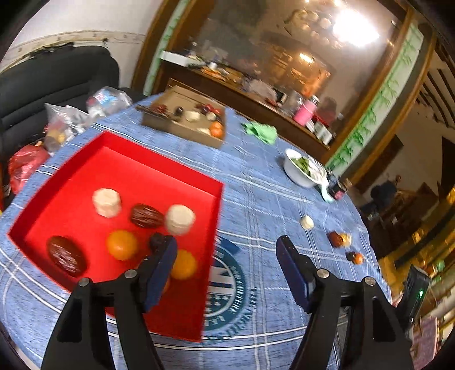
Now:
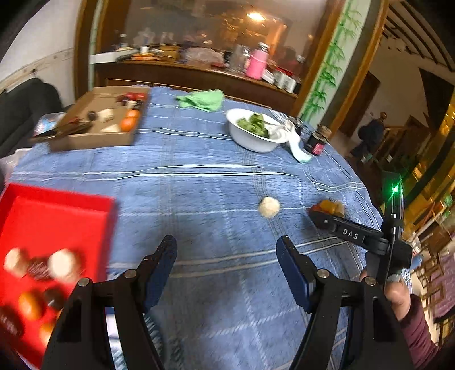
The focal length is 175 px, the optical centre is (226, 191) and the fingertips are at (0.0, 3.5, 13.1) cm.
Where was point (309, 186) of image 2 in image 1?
[331, 218]
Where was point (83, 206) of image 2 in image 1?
[192, 181]
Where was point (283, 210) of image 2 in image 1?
[313, 228]
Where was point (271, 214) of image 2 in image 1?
[308, 227]
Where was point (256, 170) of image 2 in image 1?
[300, 197]
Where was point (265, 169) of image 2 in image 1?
[306, 198]
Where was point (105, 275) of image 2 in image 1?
[213, 234]
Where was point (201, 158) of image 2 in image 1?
[268, 179]
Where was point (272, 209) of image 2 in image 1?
[310, 224]
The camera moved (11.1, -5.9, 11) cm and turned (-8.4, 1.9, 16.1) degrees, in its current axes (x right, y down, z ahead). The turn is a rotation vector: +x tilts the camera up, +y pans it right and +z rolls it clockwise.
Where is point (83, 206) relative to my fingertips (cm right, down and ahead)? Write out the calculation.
Match in image 1: (192, 181)
Lens distortion: too large to triangulate
Depth by eye ≈ 17.2 cm
Right of the camera ≈ -18.9 cm
Down from the camera ≈ 2.0 cm
Offset = (right, down, depth) - fingertips = (-18.9, 2.0, 17.2) - (0.0, 3.5, 13.1) = (-18.9, -1.5, 4.1) cm
Would closing now pinch that exact spot? no
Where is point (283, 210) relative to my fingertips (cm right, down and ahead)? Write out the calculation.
Match in image 1: (313, 228)
Lens distortion: large, but it has little effect on this depth
Without the rotation = (313, 228) rotated by (8.4, -1.9, -16.1) degrees = (308, 178)
Disparity in y = 178 - 210 = -32 px
Pixels from centre = 178 - 191 = -13 px
Depth = (focal length · move down - pixels from centre · move ahead) / disparity = (175 · (-5.9) - (-13) · 11) / (-32) = (-1032.5 - (-143)) / (-32) = -889.5 / (-32) = 27.8 cm
Right of the camera ≈ 9.3 cm
Down from the camera ≈ 3.1 cm
Offset = (right, down, depth) - fingertips = (9.3, 3.1, 27.8) - (0.0, 3.5, 13.1) = (9.3, -0.4, 14.7) cm
Would closing now pinch that exact spot? no
